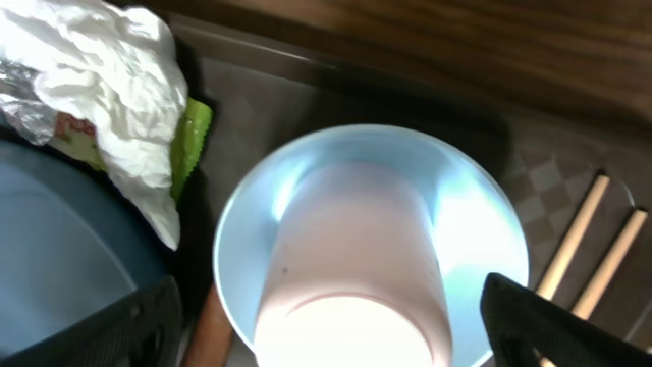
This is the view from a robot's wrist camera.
What left-right shift would put the TCP in line with the light blue cup?

Right 6.2 cm.

Camera-to-light blue cup range?

13.0 cm.

